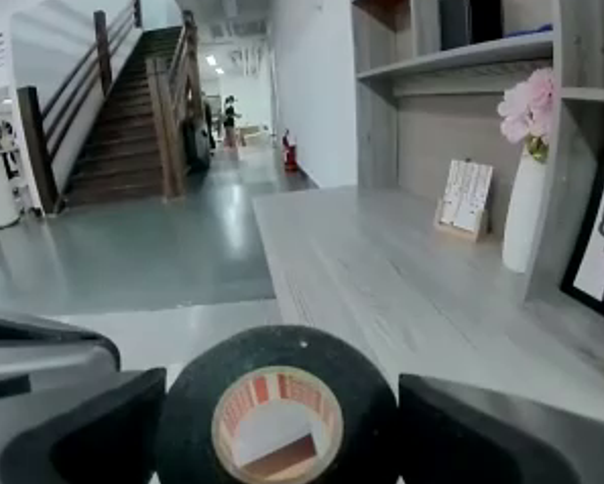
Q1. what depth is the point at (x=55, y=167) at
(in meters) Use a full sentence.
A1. From where the picture was taken, the point at (x=55, y=167) is about 2.56 m away.

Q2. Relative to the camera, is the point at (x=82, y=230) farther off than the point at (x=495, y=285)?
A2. yes

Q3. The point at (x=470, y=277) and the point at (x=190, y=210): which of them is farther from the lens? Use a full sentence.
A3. Of the point at (x=470, y=277) and the point at (x=190, y=210), the camera is farther from the point at (x=190, y=210).

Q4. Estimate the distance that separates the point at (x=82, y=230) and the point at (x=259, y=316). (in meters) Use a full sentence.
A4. distance from the point at (x=82, y=230) to the point at (x=259, y=316) is roughly 1.81 m

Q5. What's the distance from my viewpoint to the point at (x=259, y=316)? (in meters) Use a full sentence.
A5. The depth of the point at (x=259, y=316) is 1.18 m.

